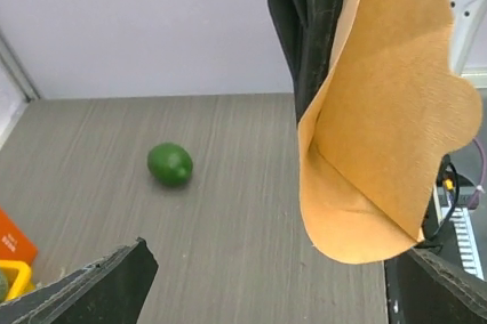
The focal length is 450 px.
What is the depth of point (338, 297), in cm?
60.4
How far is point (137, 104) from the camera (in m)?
0.90
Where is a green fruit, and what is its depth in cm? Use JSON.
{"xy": [169, 161], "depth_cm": 71.4}
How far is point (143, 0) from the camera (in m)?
0.79
